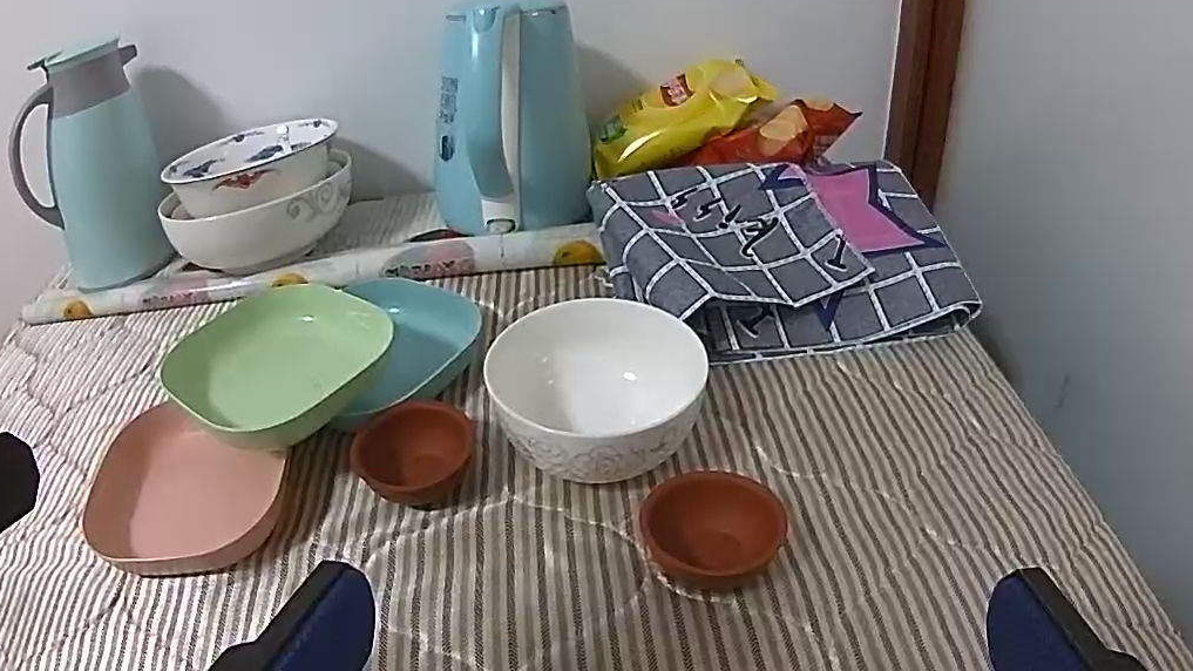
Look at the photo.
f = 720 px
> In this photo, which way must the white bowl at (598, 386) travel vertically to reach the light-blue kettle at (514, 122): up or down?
up
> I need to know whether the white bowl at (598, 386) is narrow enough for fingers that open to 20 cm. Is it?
yes
